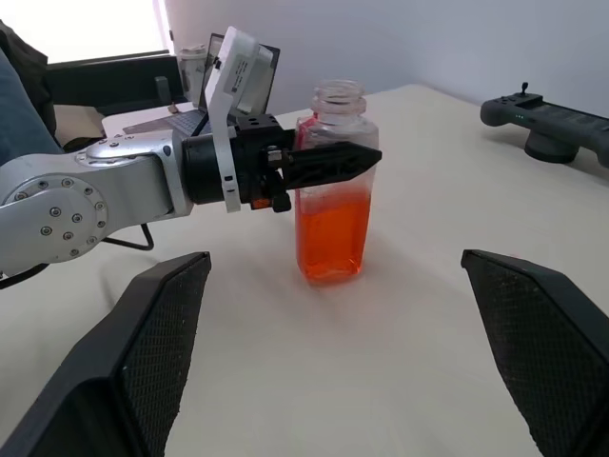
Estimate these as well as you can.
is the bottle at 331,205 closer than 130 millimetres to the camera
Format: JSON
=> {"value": false}
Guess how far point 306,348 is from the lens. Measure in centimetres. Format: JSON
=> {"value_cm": 27.8}
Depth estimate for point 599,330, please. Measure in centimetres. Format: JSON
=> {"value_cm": 6.2}
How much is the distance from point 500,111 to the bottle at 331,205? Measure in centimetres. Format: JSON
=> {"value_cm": 41.5}
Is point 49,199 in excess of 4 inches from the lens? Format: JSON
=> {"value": true}
